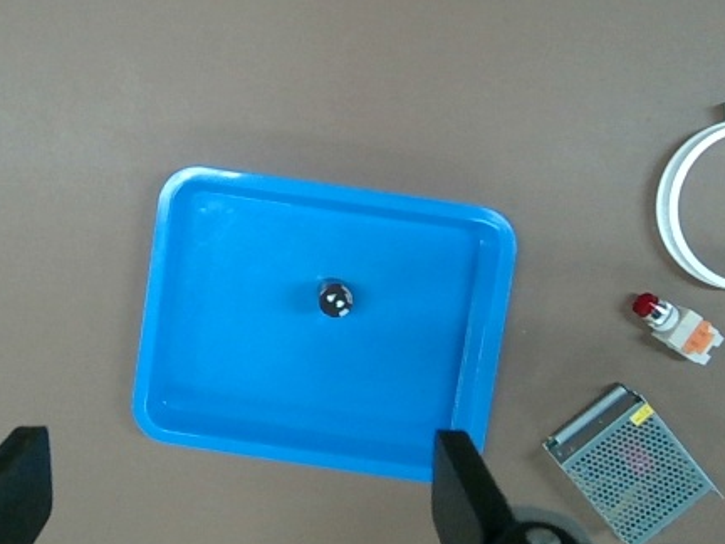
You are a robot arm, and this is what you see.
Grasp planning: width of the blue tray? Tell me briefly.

33.5 cm, roughly.

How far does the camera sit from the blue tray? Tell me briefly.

Estimated at 63.7 cm.

